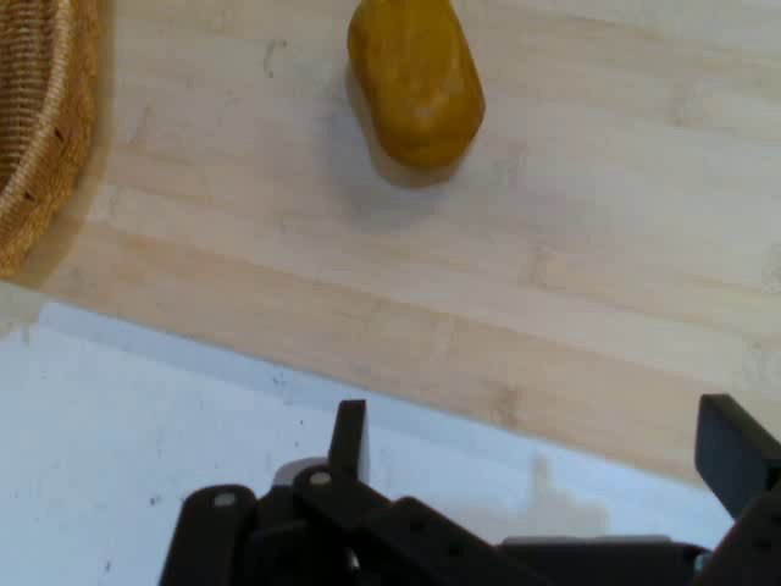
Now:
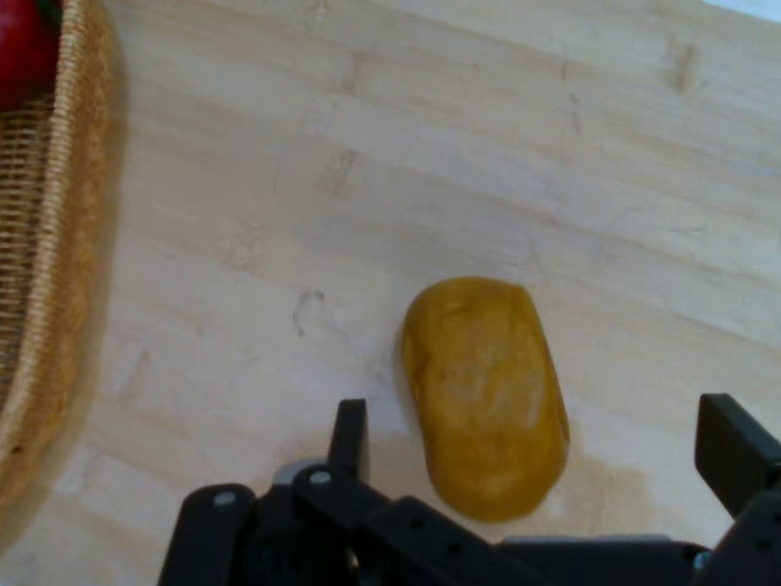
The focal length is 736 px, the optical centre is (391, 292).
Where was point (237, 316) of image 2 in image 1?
[218, 69]
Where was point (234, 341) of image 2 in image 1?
[219, 88]
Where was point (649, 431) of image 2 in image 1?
[550, 109]
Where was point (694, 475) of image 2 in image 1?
[587, 136]
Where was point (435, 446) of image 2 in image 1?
[377, 103]
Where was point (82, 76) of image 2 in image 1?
out of view
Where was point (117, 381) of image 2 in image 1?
[128, 131]
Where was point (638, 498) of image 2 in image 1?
[545, 159]
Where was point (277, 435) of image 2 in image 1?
[260, 154]
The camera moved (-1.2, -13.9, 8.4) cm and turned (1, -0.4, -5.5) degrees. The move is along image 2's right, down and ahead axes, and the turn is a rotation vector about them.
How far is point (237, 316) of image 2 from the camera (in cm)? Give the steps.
Same point in image 1: (218, 69)
Lens distortion: small
Without the rotation = (218, 69) rotated by (-1, 0.4, 5.5) degrees = (246, 68)
Disparity in y = 68 - 316 = -248 px
Pixels from centre = 68 - 292 = -224 px
Depth = (focal length * move down - pixels from centre * move ahead) / disparity = (736 * (-13.9) - (-224) * 8.4) / (-248) = (-10230.4 - (-1881.6)) / (-248) = -8348.8 / (-248) = 33.7 cm
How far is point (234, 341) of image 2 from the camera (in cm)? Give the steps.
Same point in image 1: (219, 88)
Lens distortion: small
Without the rotation = (219, 88) rotated by (-1, 0.4, 5.5) degrees = (245, 87)
Disparity in y = 87 - 341 = -254 px
Pixels from centre = 87 - 292 = -205 px
Depth = (focal length * move down - pixels from centre * move ahead) / disparity = (736 * (-13.9) - (-205) * 8.4) / (-254) = (-10230.4 - (-1722)) / (-254) = -8508.4 / (-254) = 33.5 cm
